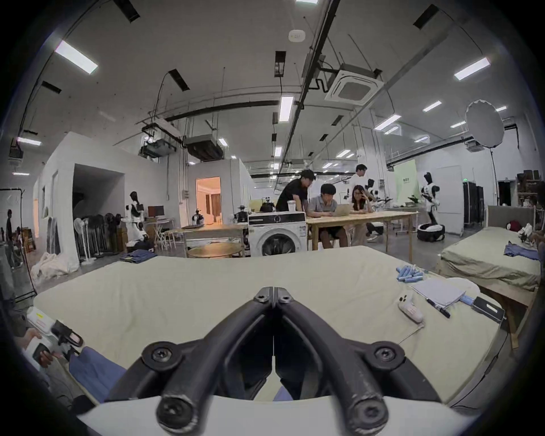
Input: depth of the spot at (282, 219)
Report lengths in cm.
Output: 161.3
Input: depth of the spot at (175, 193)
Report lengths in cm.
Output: 563.9
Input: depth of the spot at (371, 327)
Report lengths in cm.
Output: 31.9
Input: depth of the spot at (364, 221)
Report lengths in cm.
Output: 163.6
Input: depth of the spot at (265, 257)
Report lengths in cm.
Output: 112.1
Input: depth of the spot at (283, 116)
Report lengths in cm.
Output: 391.1
